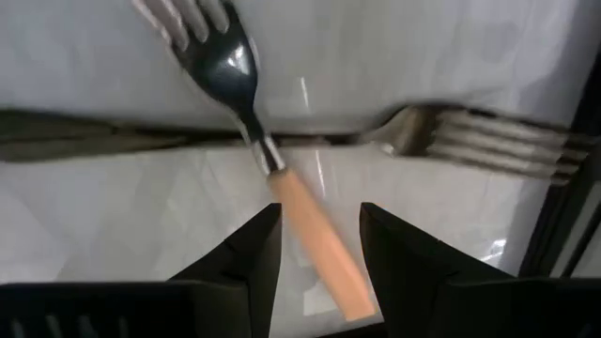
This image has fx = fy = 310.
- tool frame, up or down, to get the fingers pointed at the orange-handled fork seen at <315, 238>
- Move the gripper down.
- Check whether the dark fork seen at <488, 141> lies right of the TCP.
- Yes.
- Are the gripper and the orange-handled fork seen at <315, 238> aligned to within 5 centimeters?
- Yes.
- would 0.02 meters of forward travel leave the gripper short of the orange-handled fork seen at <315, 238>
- Yes.
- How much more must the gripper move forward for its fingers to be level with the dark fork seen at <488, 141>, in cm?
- Close to 3.5 centimeters.
